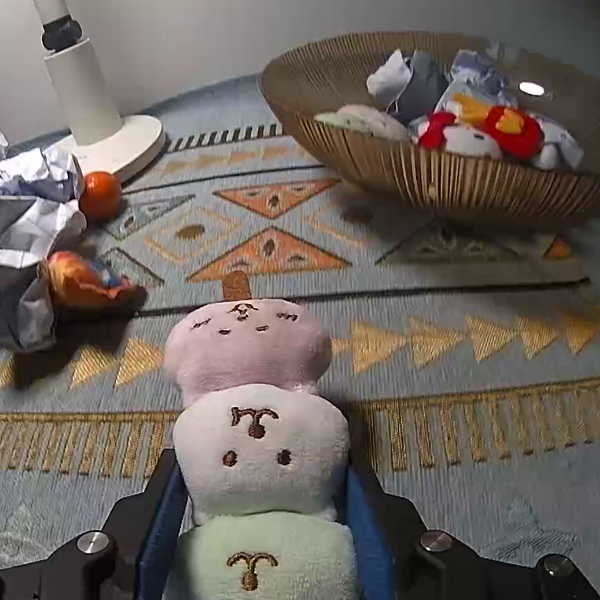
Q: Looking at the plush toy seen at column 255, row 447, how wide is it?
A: Probably around 4.6 cm.
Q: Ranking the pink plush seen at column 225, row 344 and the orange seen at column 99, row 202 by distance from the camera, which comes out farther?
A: I'd go with the orange.
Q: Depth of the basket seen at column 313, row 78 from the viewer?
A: The depth is 27.7 cm.
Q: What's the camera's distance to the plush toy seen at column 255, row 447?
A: Depth: 10.4 cm.
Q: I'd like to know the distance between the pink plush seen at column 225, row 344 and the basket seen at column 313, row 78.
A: I get 26.4 cm.
